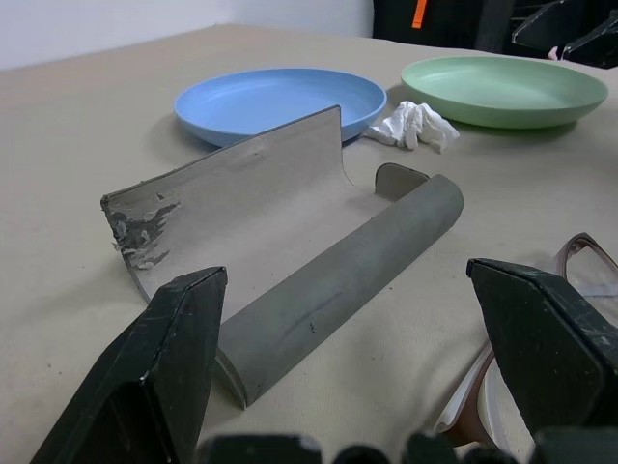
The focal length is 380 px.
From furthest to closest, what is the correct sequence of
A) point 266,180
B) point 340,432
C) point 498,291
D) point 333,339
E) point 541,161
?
point 541,161 → point 266,180 → point 333,339 → point 340,432 → point 498,291

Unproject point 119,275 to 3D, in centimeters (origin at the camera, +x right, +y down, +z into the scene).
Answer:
(-9.7, 2.1, 19.4)

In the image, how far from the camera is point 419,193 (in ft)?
0.646

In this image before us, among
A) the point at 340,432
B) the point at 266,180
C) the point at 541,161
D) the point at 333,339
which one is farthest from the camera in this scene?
the point at 541,161

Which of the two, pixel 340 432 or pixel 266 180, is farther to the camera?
pixel 266 180

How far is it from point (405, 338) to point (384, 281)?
0.029m

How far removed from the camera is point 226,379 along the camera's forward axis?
0.439 feet

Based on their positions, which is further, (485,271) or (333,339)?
(333,339)

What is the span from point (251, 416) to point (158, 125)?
0.284 m

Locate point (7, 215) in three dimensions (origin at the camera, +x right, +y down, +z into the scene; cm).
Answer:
(-18.9, -1.2, 23.5)

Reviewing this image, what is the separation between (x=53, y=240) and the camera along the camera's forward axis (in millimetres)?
215

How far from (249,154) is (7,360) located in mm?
141

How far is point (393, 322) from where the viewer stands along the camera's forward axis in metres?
0.171

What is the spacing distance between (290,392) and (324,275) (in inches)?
1.86

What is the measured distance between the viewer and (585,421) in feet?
0.204

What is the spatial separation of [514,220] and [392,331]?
0.117 m

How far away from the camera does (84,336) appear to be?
0.165 metres

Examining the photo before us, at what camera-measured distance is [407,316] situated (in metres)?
0.174

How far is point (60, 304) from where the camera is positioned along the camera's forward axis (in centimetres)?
17.9

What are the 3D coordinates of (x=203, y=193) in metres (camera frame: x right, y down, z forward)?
(-0.053, -0.020, 0.189)

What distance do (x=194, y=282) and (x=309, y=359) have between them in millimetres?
88

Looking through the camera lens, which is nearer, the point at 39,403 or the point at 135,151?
the point at 39,403

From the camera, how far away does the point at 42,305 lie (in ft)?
0.585
